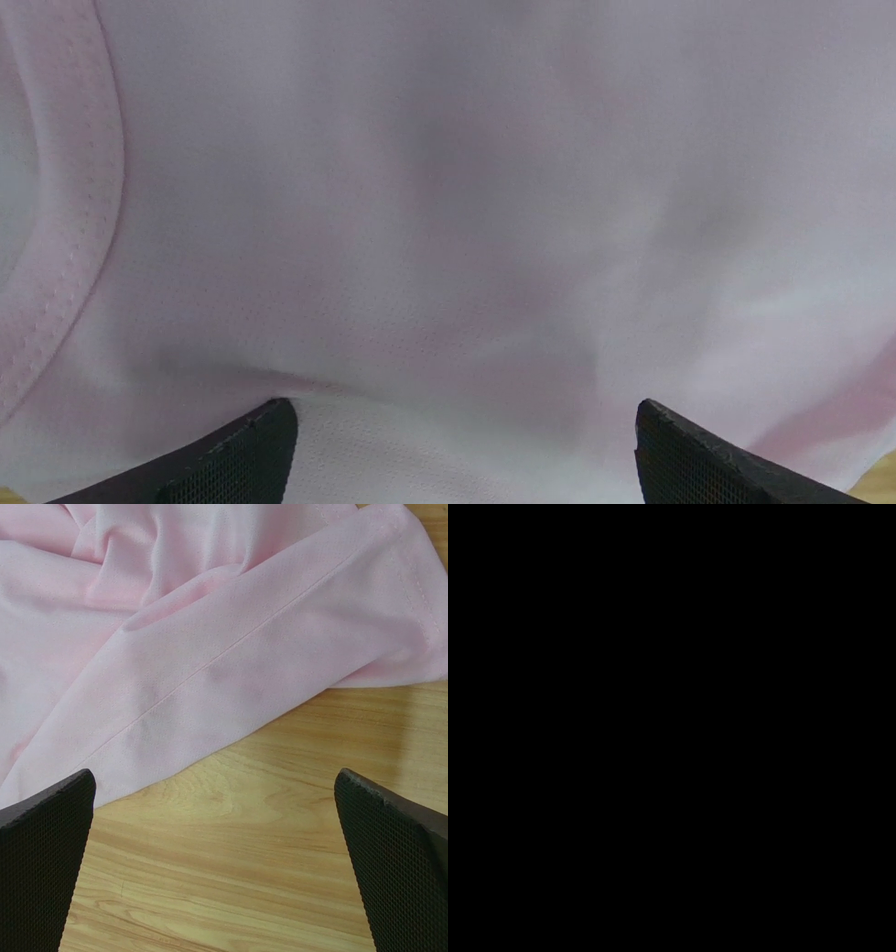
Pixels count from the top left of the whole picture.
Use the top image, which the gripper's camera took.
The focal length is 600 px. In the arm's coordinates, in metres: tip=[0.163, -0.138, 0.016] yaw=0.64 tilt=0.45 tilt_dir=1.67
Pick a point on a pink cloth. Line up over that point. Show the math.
Pink cloth: pixel (462, 249)
Where the gripper would land: (454, 392)
Gap right in the picture ≈ 0.003 m
Gap up in the picture ≈ 0.038 m
Picture right, in the arm's axes = (cos(yaw), sin(yaw)) = (cos(0.64), sin(0.64)) = (0.802, 0.597)
Picture up, in the arm's axes = (-sin(yaw), cos(yaw)) = (-0.597, 0.802)
Move = gap right × picture right + gap up × picture up = 0.003 × (0.802, 0.597) + 0.038 × (-0.597, 0.802) = (-0.020, 0.032) m
New position = tip + move = (0.163, -0.138) + (-0.020, 0.032) = (0.143, -0.106) m
Distance to move = √((-0.020)² + 0.032²) = 0.038 m
Lined up to begin with (within 0.02 m)? 0.038 ≥ 0.02, so no
